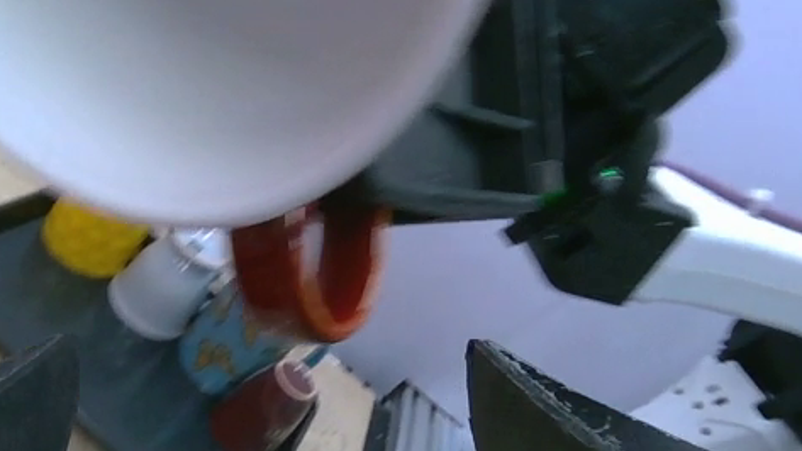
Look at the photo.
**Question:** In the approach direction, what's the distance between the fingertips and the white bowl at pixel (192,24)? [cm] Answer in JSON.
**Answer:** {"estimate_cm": 5.3}

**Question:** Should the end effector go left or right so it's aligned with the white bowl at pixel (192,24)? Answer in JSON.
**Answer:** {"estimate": "left"}

